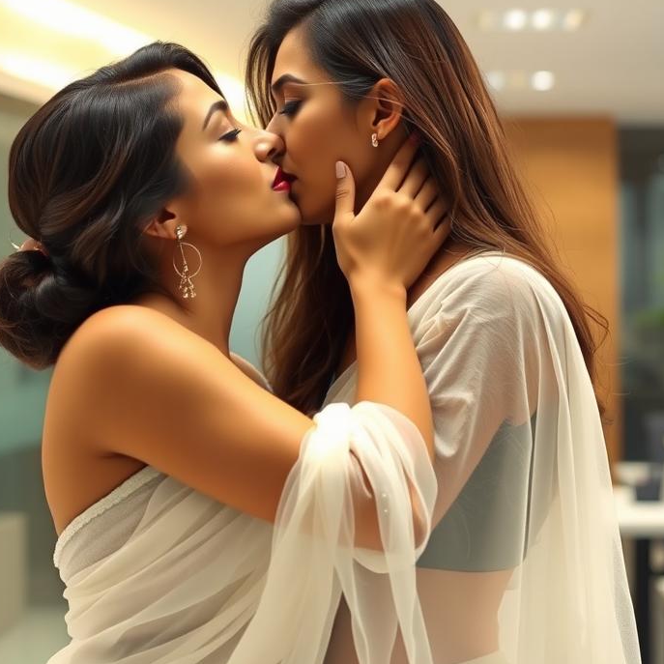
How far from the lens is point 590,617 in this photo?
1.37 metres

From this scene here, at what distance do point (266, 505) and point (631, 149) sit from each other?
338 inches

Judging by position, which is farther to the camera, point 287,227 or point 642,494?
point 642,494

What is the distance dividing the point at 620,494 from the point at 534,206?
408cm

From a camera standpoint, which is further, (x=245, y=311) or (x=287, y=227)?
(x=245, y=311)

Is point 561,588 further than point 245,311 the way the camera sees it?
No

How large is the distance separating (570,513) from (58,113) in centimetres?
77

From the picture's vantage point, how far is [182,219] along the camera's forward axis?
4.82 ft

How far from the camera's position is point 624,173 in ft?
30.7

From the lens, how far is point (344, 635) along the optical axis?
140cm

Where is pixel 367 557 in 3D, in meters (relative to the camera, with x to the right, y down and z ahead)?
(0.04, 0.24, 1.25)

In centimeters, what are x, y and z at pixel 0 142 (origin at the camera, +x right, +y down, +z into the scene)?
(-138, -79, 495)

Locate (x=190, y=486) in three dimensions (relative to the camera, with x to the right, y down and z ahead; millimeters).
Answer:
(-158, 173, 1330)

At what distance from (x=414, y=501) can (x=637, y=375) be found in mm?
8290

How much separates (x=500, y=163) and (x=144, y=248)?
46 centimetres

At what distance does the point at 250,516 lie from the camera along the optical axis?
4.39 ft

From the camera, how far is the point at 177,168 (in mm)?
1454

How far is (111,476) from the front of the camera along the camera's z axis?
1361mm

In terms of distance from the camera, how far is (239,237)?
150 cm

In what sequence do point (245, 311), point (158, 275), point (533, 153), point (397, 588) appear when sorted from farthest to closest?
1. point (533, 153)
2. point (245, 311)
3. point (158, 275)
4. point (397, 588)

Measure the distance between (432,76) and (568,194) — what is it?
7476 millimetres

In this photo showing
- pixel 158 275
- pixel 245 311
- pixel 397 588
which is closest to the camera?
pixel 397 588

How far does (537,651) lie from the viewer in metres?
1.37
